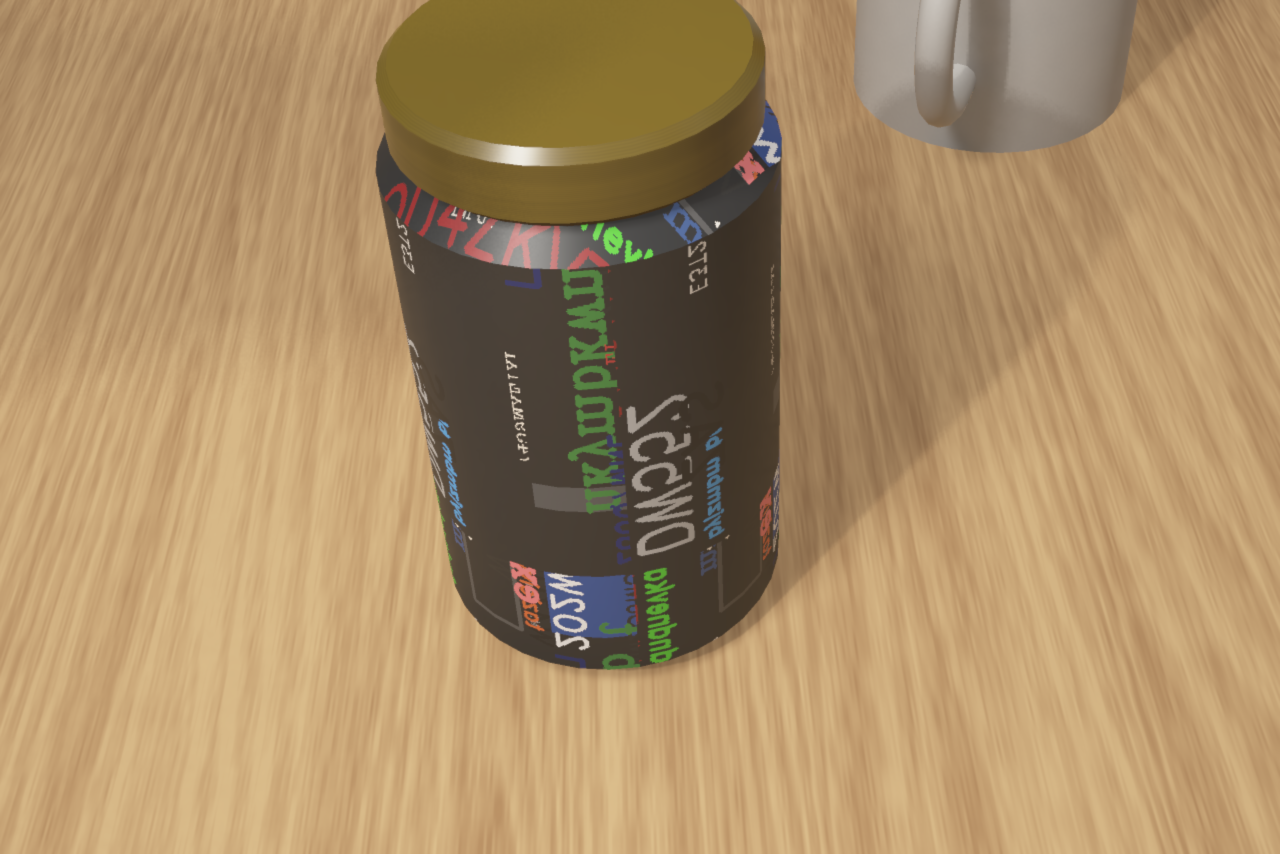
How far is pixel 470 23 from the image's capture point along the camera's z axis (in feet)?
0.955

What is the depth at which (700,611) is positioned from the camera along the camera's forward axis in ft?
1.104

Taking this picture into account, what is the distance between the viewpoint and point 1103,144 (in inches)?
18.87

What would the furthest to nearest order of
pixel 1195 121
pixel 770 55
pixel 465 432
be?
pixel 770 55 → pixel 1195 121 → pixel 465 432

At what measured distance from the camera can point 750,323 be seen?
299 millimetres

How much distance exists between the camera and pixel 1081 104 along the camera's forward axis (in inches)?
18.68

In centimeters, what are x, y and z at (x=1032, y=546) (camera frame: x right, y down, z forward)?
(8.6, 2.6, 36.8)

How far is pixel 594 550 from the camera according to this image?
0.317 metres

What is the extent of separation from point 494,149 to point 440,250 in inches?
0.92

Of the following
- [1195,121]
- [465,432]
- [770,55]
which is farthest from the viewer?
[770,55]

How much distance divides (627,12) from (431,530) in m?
0.138

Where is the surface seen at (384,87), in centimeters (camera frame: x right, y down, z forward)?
(-4.2, -5.6, 27.9)

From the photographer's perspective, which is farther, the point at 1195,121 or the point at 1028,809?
the point at 1195,121

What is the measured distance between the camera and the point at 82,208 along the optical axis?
482mm

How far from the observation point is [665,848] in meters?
0.316

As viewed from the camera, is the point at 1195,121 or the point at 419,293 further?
the point at 1195,121

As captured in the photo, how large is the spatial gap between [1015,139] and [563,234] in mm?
242

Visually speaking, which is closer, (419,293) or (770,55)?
(419,293)

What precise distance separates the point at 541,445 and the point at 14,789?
0.132 meters

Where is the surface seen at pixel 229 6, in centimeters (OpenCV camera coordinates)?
(-13.8, -14.2, 56.5)

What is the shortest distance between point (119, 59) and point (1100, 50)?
30.7 centimetres

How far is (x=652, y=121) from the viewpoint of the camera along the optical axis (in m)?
0.265

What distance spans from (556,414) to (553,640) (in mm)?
63
